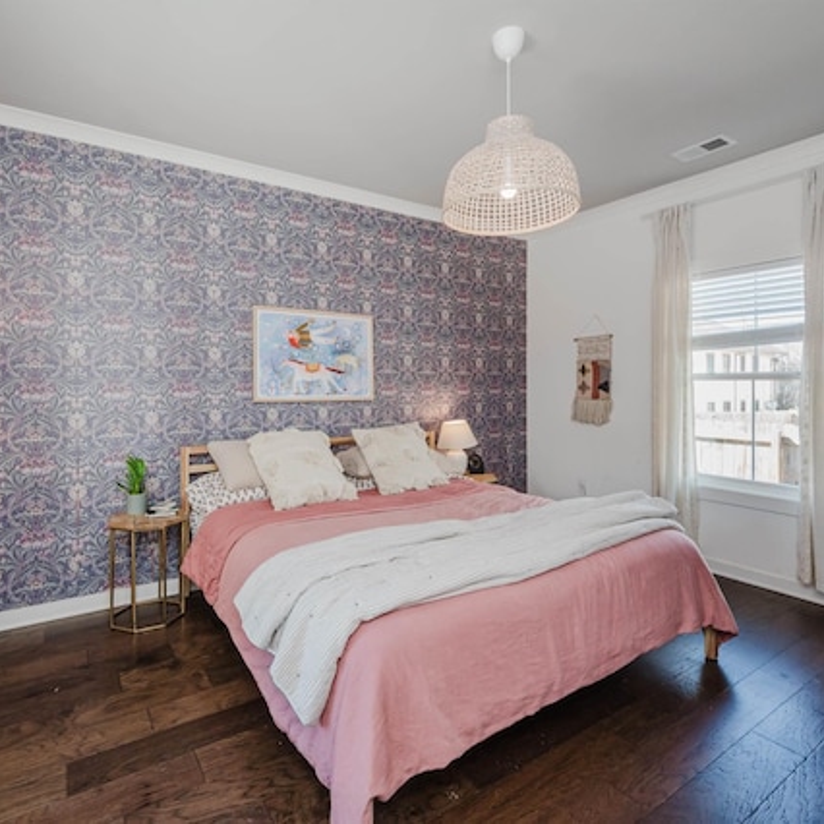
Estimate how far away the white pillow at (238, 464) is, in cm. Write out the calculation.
Opposite edges: (225, 439), (243, 489)
True size ~ 32.7 cm
Apparent size = sqrt((243 - 225)**2 + (489 - 439)**2) = 53 px
Focal length ~ 530 px
Distance from the camera = focal length * true size / apparent size = 530 * 32.7 / 53 = 327.0 cm
